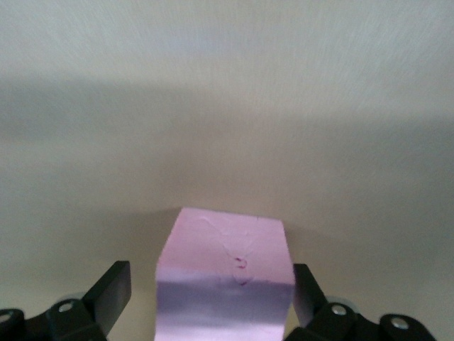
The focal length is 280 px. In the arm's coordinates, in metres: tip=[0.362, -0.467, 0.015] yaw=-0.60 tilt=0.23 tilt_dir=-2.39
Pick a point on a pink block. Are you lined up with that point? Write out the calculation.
Pink block: pixel (225, 278)
Spot straight below the gripper: (211, 277)
Gap right in the image ~ 0.011 m
Gap up in the image ~ 0.028 m
Image right, in the arm's axes = (cos(yaw), sin(yaw)) = (cos(-0.60), sin(-0.60)) = (0.825, -0.565)
Image up, in the arm's axes = (-sin(yaw), cos(yaw)) = (0.565, 0.825)
Move = gap right * image right + gap up * image up = 0.011 * (0.825, -0.565) + 0.028 * (0.565, 0.825) = (0.025, 0.017) m
Goal = tip + move = (0.362, -0.467) + (0.025, 0.017) = (0.387, -0.450) m
Distance to move = sqrt(0.025**2 + 0.017**2) = 0.030 m
Lined up (within 0.02 m)? 0.030 >= 0.02, so no
